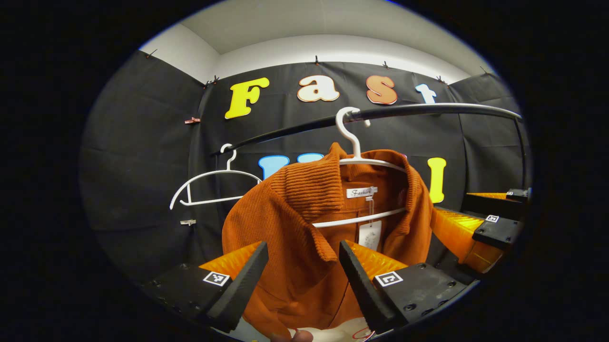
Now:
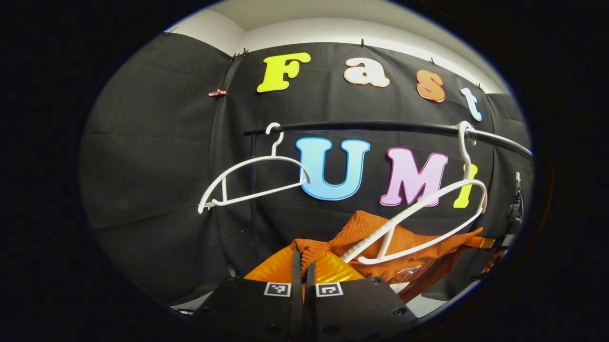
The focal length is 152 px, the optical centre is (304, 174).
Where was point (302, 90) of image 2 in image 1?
[262, 114]
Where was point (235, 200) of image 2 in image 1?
[198, 203]
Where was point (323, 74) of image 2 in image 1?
[279, 97]
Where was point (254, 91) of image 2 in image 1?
[222, 118]
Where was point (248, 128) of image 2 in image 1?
[214, 151]
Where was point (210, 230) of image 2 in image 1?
[193, 246]
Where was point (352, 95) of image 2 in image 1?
[304, 113]
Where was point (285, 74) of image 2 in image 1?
[248, 100]
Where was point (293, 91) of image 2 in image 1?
[254, 116]
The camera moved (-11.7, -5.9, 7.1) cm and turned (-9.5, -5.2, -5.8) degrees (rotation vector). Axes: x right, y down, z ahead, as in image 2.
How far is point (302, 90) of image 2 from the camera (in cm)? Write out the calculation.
In image 1: (262, 114)
Lens distortion: too large to triangulate
Depth ≈ 64.1 cm
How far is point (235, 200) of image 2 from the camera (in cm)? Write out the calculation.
In image 1: (198, 203)
Lens distortion: too large to triangulate
Depth ≈ 29.2 cm
